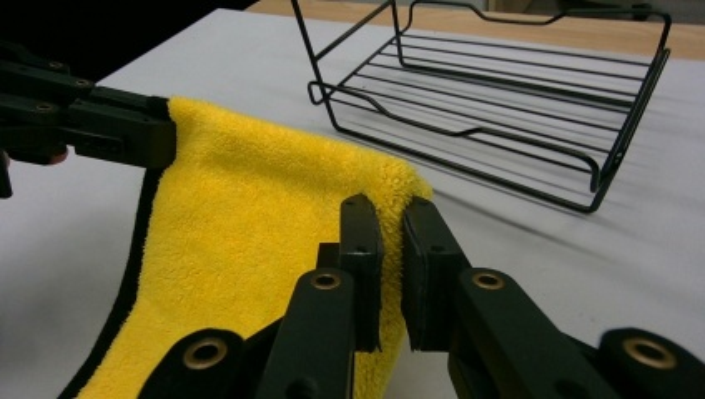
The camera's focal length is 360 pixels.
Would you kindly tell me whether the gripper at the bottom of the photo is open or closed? Closed on the yellow fabric
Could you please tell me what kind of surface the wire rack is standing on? A white tabletop
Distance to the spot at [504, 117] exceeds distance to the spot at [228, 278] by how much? 0.123 m
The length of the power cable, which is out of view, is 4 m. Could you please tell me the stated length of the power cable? The power cable is stated to be 4 m long.
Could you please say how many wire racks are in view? There is one wire rack in view.
